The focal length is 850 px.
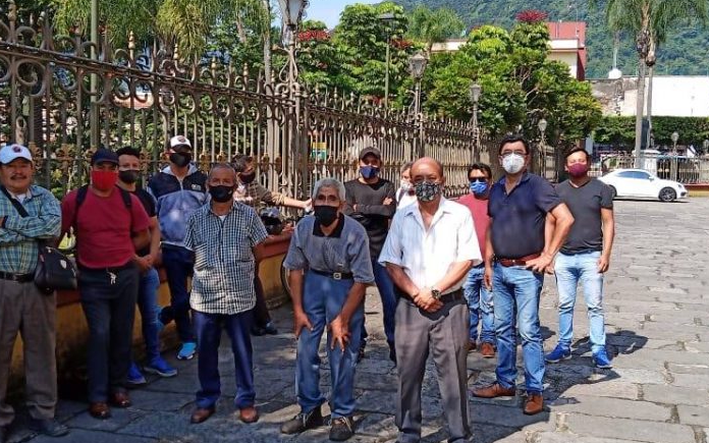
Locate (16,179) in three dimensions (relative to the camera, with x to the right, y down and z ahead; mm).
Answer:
(-1906, -235, 4762)

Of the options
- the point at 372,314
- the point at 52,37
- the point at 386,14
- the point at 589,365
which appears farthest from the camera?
the point at 386,14

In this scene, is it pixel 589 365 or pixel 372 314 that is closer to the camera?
pixel 589 365

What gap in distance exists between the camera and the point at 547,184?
562 centimetres

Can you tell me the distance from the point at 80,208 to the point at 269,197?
10.1ft

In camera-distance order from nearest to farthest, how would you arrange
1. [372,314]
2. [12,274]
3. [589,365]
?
[12,274] → [589,365] → [372,314]

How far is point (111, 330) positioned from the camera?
5528 mm

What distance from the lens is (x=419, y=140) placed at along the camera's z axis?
47.3ft

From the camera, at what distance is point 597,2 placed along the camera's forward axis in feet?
145

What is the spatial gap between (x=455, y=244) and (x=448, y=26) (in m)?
51.2

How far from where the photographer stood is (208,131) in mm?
8642

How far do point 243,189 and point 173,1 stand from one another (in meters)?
20.3

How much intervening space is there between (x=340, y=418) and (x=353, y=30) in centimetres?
3853

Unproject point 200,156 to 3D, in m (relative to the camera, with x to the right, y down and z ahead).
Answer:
(-1.45, -0.61, 7.96)

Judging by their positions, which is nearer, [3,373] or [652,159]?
[3,373]

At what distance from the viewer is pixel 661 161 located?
43911 mm

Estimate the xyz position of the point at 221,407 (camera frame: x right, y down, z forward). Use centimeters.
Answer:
(-87, 122, 550)

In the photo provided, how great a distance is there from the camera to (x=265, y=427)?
5.13 m

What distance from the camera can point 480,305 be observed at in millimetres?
7326

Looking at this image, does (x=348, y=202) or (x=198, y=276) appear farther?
(x=348, y=202)

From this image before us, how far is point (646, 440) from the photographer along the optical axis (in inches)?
195

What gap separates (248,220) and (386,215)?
1715mm

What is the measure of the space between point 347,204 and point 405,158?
276 inches
